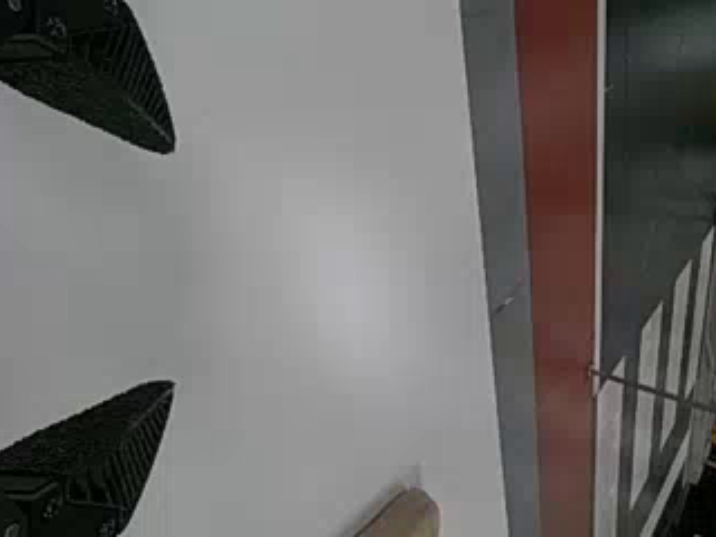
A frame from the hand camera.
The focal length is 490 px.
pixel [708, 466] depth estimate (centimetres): 762.3
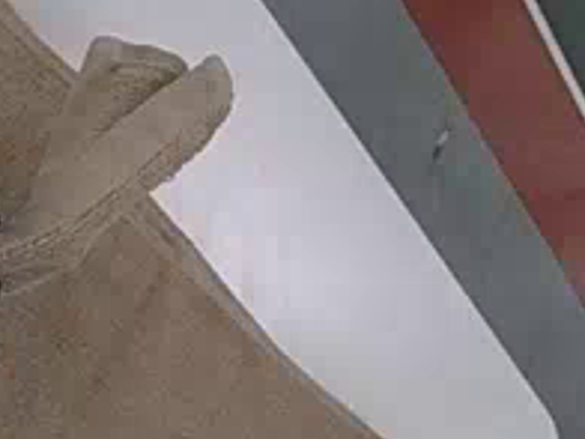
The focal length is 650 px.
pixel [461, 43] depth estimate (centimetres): 244.6
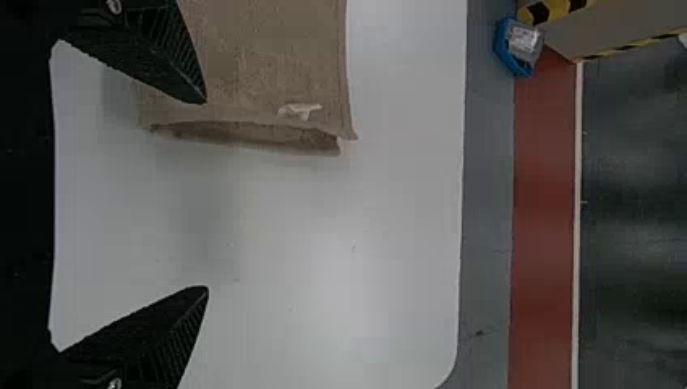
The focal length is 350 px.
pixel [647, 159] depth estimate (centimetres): 362.6
